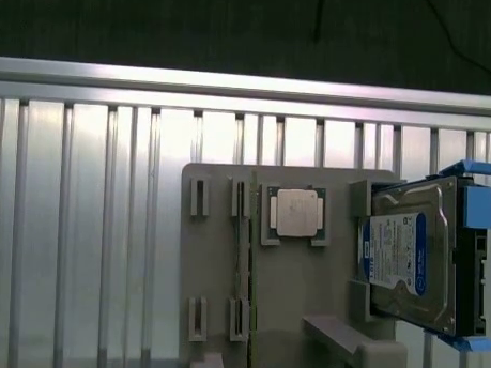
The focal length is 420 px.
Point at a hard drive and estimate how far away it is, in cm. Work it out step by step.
Position in the image: (424, 233)
Opposite edges: (418, 325), (428, 180)
Size in pixels = sqrt((428 - 418)^2 + (325 - 180)^2) = 145 px
Physical size ≈ 10.2 cm
Depth = focal length * physical size / size in pixels = 420 * 10.2 / 145 = 29.5 cm
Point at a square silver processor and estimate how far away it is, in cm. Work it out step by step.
Position in the image: (295, 209)
Opposite edges: (271, 213), (322, 213)
Size in pixels = 322 - 271 = 51 px
Physical size ≈ 4.8 cm
Depth = focal length * physical size / size in pixels = 420 * 4.8 / 51 = 39.5 cm
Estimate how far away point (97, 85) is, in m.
0.394
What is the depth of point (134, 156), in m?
0.394
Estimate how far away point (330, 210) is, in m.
0.394
